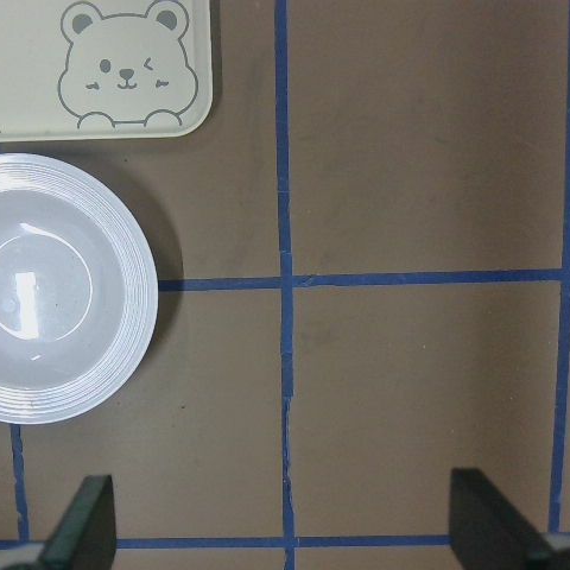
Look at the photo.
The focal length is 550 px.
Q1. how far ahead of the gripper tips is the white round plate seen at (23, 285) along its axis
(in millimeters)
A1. Roughly 319 millimeters ahead of the tips.

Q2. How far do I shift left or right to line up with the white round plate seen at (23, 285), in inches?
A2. It's 7.8 inches left.

